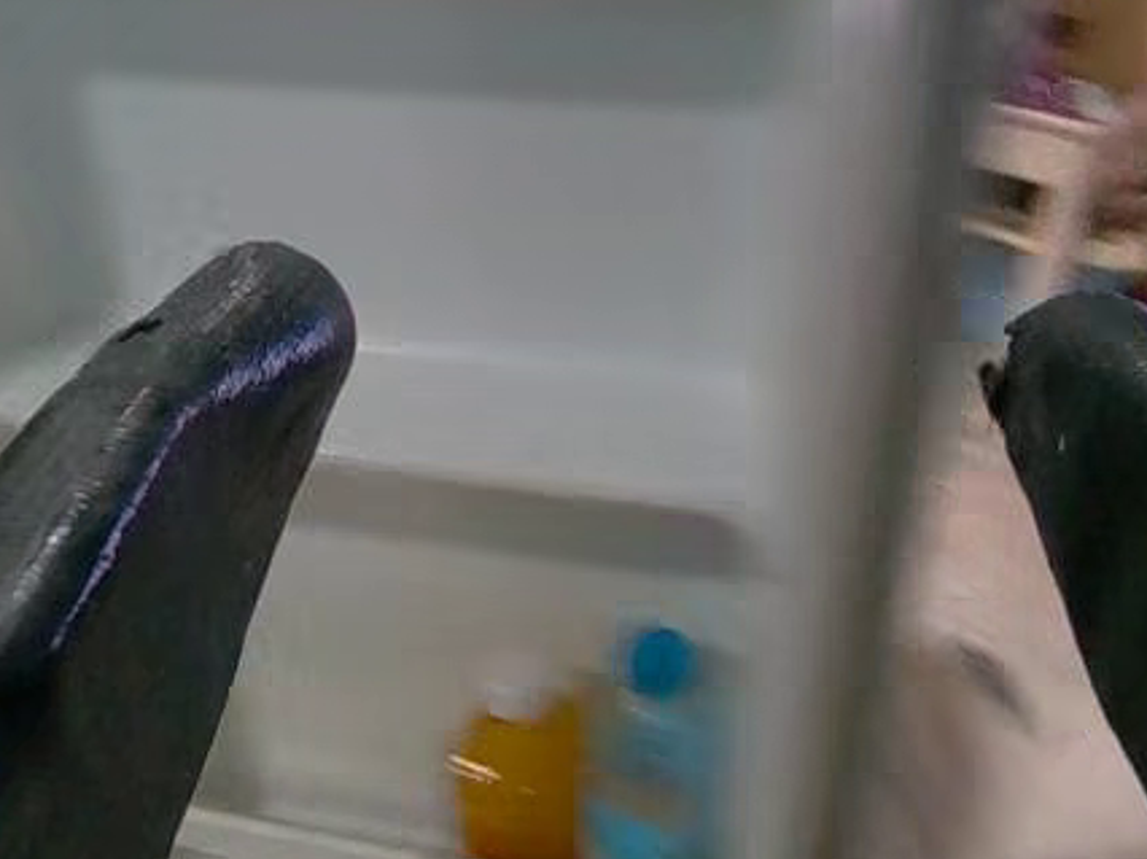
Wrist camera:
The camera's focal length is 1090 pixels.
camera-to-yellow bottle distance ... 46 centimetres.
the white cap width (real) ... 3 centimetres.
the yellow bottle at (515, 763) → the white cap at (523, 688) length ... 3 centimetres.
the white cap depth ... 46 centimetres.
